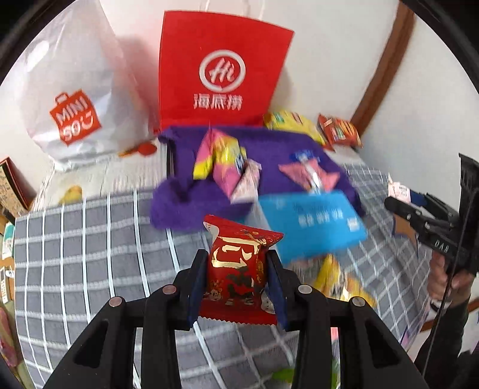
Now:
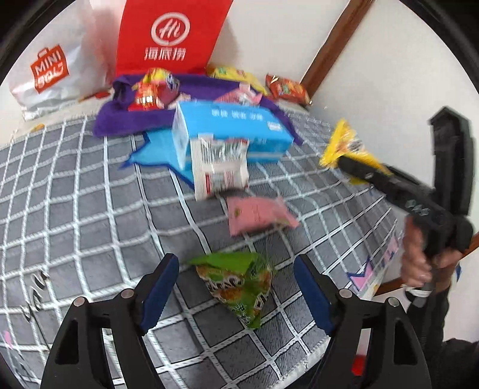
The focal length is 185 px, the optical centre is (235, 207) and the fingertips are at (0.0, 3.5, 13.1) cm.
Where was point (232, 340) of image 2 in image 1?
out of view
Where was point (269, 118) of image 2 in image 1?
[348, 212]
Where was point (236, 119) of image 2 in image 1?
[322, 224]
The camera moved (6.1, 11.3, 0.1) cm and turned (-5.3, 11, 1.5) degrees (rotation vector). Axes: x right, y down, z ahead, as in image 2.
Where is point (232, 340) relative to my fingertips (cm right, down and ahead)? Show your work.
Same point in image 1: out of view, so can't triangulate
Depth: about 12.9 cm
Right of the camera: about -0.3 cm
Down from the camera: about 11.5 cm
From the fingertips = (right, down, depth) - fingertips = (-0.3, 11.5, 12.9) - (0.0, 3.5, 13.1) = (-0.3, 8.0, -0.2) cm
Between the fingers? no
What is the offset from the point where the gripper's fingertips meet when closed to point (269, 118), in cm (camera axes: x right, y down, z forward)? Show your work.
Same point in image 1: (348, 212)
Lens distortion: too large to triangulate
Depth: about 25.1 cm
Right of the camera: about 5.0 cm
Down from the camera: about -13.4 cm
From the fingertips = (right, down, depth) - fingertips = (5.0, -13.4, 25.1) - (0.0, 3.5, 13.1) = (5.0, -16.9, 12.0) cm
Between the fingers? no
